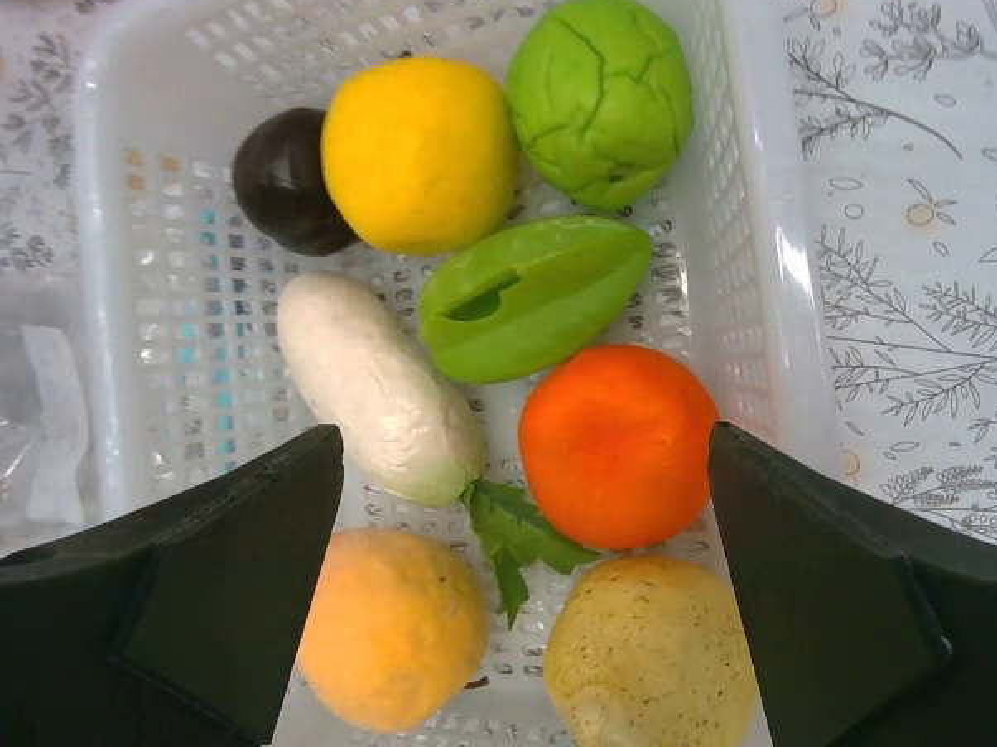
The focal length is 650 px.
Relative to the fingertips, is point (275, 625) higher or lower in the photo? lower
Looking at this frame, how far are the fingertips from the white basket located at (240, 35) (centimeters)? 21.3 cm
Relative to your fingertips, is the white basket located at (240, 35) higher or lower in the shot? higher
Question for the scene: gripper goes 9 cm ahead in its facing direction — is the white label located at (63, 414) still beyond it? yes
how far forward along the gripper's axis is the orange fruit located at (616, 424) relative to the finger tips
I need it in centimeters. 4.3 cm
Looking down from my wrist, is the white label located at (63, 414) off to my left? yes
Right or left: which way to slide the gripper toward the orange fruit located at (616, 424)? right
